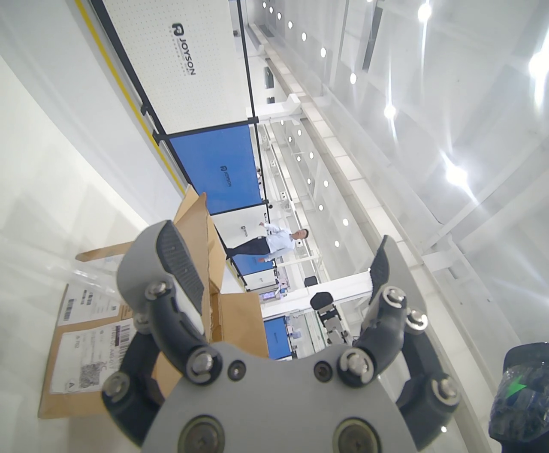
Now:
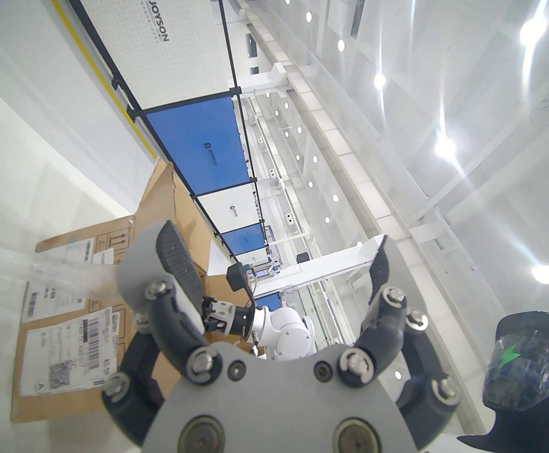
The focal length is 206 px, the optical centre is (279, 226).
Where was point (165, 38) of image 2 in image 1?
[192, 72]
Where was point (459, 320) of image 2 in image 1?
[474, 354]
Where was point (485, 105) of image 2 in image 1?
[496, 135]
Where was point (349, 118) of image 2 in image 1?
[360, 145]
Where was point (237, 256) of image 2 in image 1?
[245, 277]
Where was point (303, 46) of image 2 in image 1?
[317, 79]
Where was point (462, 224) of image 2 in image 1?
[476, 252]
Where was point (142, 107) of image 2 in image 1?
[167, 132]
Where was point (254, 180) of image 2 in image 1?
[265, 202]
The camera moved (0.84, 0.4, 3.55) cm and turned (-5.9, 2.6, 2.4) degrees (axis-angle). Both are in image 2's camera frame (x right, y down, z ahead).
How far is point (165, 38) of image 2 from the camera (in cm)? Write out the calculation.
Same point in image 1: (192, 72)
Lens distortion: too large to triangulate
Depth ≈ 164.8 cm
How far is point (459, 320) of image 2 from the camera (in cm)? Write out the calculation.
Same point in image 1: (474, 354)
Lens distortion: too large to triangulate
Depth ≈ 418.8 cm
